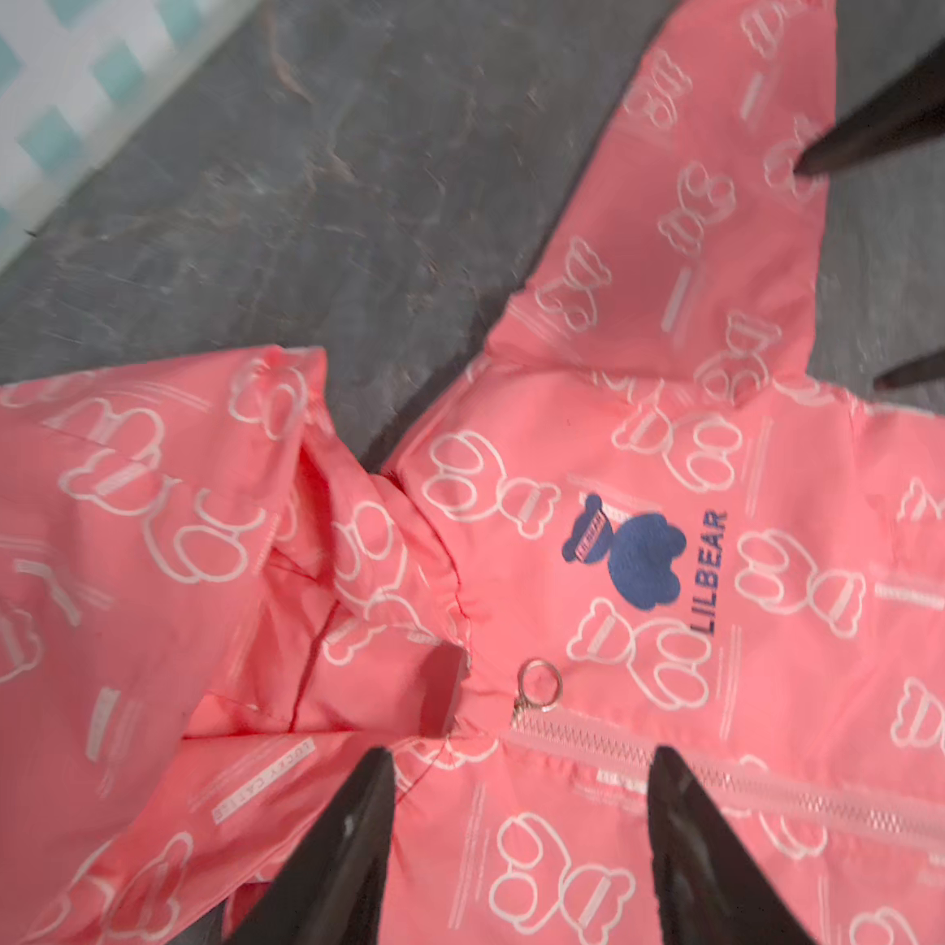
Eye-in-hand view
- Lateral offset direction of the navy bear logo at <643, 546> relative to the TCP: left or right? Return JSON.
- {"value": "right"}
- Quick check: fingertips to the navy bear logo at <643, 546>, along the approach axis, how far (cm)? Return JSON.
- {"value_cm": 17.2}
